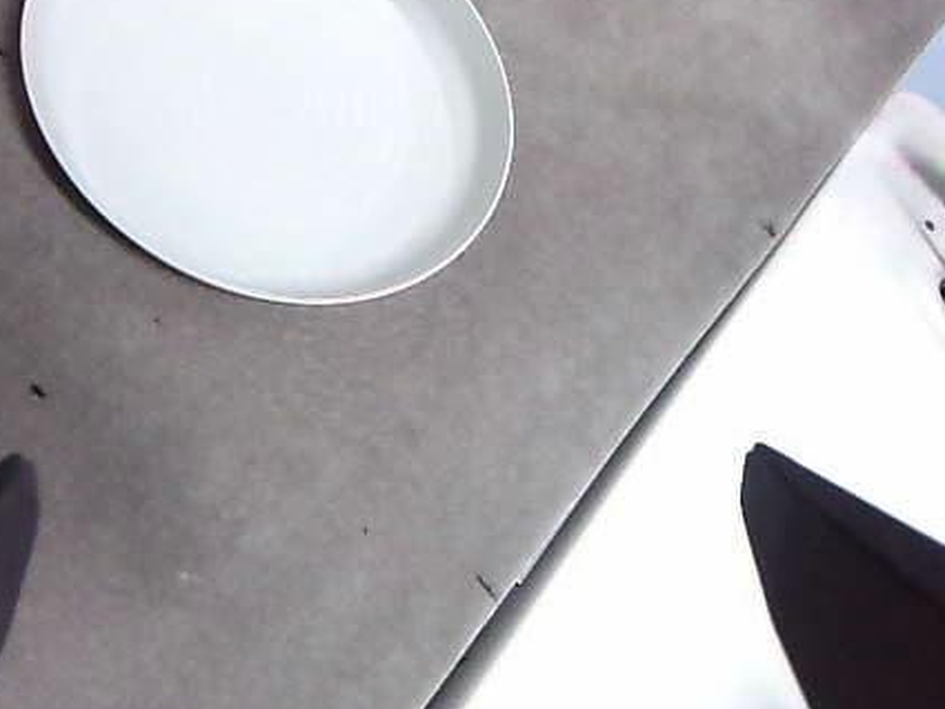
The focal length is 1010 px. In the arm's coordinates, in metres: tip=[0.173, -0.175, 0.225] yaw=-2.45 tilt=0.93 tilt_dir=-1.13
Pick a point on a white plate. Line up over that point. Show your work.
White plate: at (267, 78)
Spot straight below the gripper: (171, 686)
Error right in the image ≈ 0.012 m
Error up in the image ≈ 0.212 m
Image right, in the arm's axes = (cos(yaw), sin(yaw)) = (cos(-2.45), sin(-2.45)) = (-0.770, -0.638)
Image up, in the arm's axes = (-sin(yaw), cos(yaw)) = (0.638, -0.770)
Move = error right × image right + error up × image up = 0.012 × (-0.770, -0.638) + 0.212 × (0.638, -0.770) = (0.126, -0.171) m
New position = tip + move = (0.173, -0.175) + (0.126, -0.171) = (0.299, -0.346) m
Distance to move = √(0.126² + (-0.171)²) = 0.212 m
Lined up before moving (within 0.02 m)? 0.212 ≥ 0.02, so no
